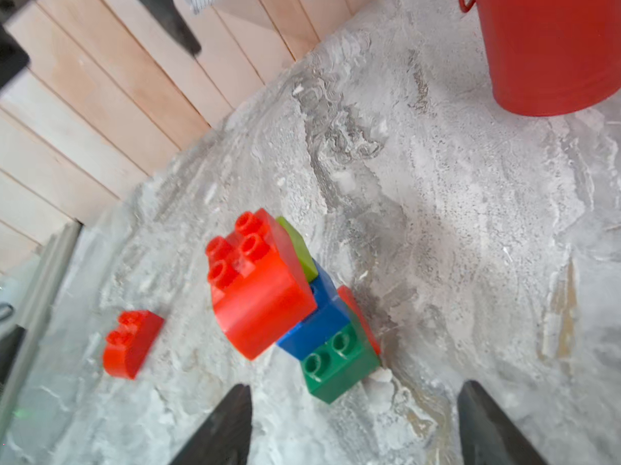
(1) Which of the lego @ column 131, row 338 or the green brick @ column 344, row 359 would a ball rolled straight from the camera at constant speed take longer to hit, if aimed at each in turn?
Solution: the lego
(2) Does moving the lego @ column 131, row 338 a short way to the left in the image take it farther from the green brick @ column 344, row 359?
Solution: yes
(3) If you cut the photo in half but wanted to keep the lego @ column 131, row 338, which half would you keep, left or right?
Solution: left
